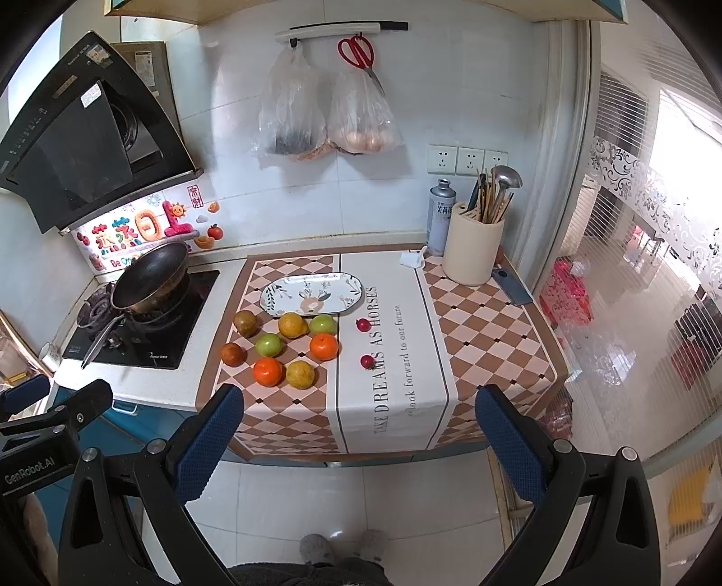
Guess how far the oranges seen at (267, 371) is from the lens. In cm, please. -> Around 55.0cm
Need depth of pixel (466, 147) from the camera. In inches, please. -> Around 26.9in
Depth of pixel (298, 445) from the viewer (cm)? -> Around 64.8cm
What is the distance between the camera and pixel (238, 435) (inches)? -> Around 24.0in
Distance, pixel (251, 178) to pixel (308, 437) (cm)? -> Around 74.2cm
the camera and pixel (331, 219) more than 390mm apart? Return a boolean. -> True
